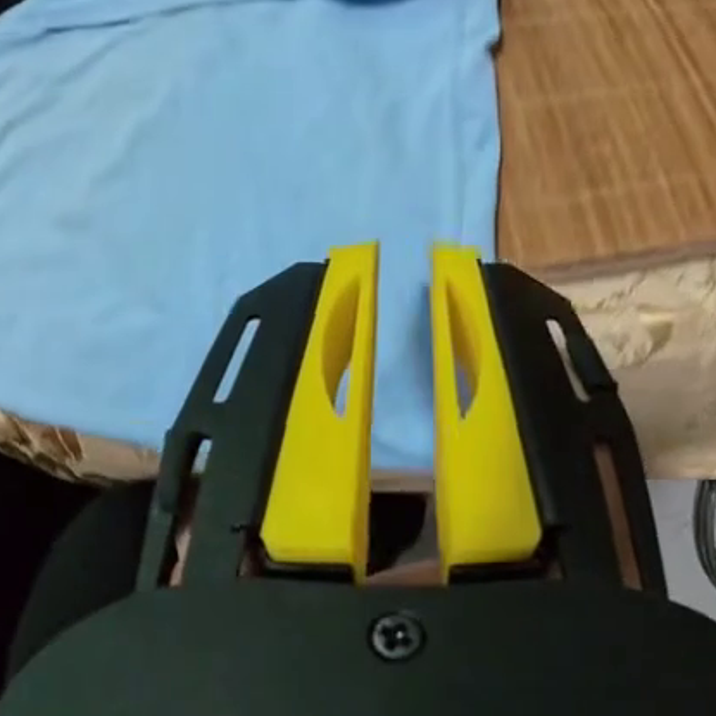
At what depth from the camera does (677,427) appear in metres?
0.266

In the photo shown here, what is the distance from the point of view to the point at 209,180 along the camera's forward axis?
0.303 meters

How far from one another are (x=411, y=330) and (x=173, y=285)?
15.8 cm

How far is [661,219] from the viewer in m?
0.236

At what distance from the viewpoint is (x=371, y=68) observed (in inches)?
11.34

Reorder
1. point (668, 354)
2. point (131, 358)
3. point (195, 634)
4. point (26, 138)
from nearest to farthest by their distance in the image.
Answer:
point (195, 634)
point (668, 354)
point (131, 358)
point (26, 138)

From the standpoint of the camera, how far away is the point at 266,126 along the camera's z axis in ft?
0.978

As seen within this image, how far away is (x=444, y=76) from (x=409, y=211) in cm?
10.4

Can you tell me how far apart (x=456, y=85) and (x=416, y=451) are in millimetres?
226

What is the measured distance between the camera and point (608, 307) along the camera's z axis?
0.238 metres

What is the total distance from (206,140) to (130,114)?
0.300ft

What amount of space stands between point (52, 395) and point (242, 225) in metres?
0.190

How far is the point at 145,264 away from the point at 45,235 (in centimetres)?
12.0

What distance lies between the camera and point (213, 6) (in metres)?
0.334

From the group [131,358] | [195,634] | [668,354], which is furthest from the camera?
[131,358]

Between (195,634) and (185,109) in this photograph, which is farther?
(185,109)

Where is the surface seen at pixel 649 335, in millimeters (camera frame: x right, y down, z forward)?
(159, -7, 232)

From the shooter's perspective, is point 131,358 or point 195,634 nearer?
point 195,634

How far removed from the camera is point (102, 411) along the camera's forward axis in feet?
0.996

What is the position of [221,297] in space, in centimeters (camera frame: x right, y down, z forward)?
(-8.4, -3.5, 28.7)

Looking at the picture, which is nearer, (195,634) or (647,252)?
(195,634)

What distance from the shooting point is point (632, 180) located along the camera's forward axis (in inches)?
9.57

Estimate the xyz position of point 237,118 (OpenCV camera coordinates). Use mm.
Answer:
(-89, -165, 305)
